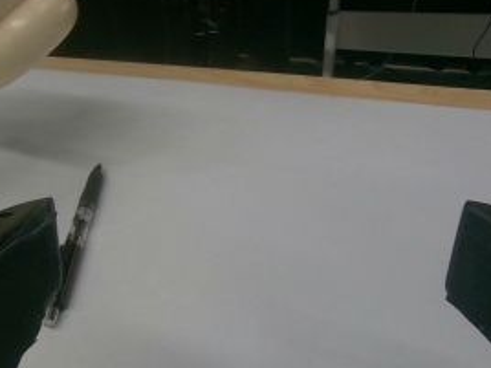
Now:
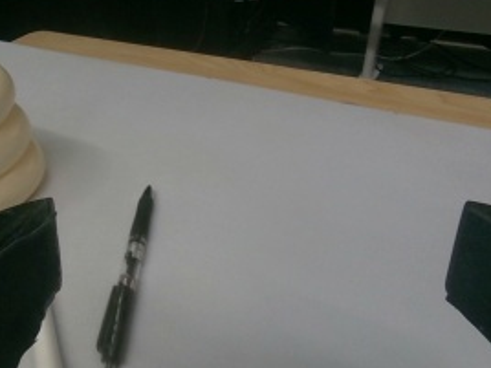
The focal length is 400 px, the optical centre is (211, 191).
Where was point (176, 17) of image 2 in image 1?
[140, 49]
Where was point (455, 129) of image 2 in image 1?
[383, 105]
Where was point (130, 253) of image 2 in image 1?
[78, 215]
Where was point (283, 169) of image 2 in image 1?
[227, 144]
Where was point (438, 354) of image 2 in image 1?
[364, 275]
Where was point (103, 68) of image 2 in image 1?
[60, 76]
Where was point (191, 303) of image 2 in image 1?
[137, 254]
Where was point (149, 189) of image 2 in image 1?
[99, 166]
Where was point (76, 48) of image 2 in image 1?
[35, 65]
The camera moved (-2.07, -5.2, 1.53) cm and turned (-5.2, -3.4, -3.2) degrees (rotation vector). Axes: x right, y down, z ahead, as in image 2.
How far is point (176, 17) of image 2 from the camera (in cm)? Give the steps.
In image 1: (140, 49)
Lens distortion: small
Corrected for the turn = (140, 49) rotated by (5.2, 3.4, 3.2) degrees = (171, 5)
Shift in y = 5 − 17 = -12 px
Pixels from centre = 5 − 191 = -186 px
Depth = (focal length × move down − pixels from centre × move ahead) / shift = (400 × (-5.2) − (-186) × 1.53) / (-12) = (-2080 − (-284.58)) / (-12) = -1795.42 / (-12) = 149.6 cm
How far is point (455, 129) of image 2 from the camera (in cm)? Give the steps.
In image 1: (383, 105)
Lens distortion: small
Corrected for the turn = (383, 105) rotated by (5.2, 3.4, 3.2) degrees = (422, 74)
Shift in y = 74 − 129 = -55 px
Pixels from centre = 74 − 191 = -117 px
Depth = (focal length × move down − pixels from centre × move ahead) / shift = (400 × (-5.2) − (-117) × 1.53) / (-55) = (-2080 − (-179.01)) / (-55) = -1900.99 / (-55) = 34.6 cm
